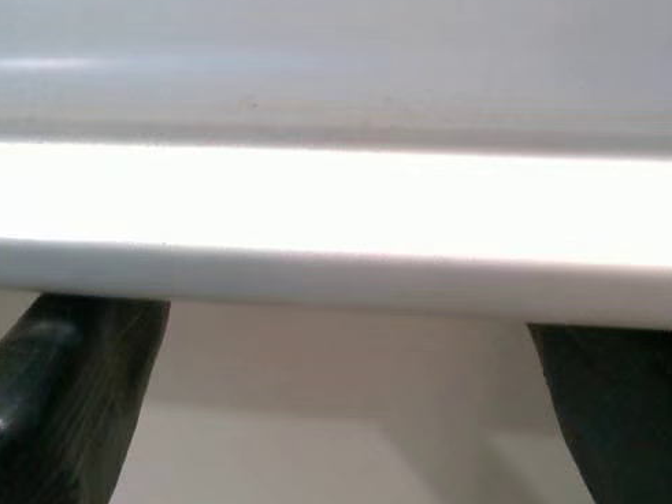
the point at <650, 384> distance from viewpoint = 0.068 m.
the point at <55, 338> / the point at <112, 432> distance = 0.018 m.
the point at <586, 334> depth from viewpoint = 0.077 m.
